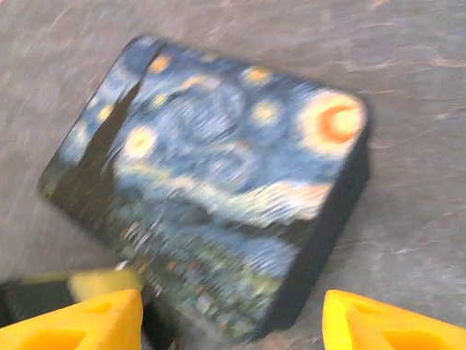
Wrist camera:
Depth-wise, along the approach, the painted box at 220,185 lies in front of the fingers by 9cm.
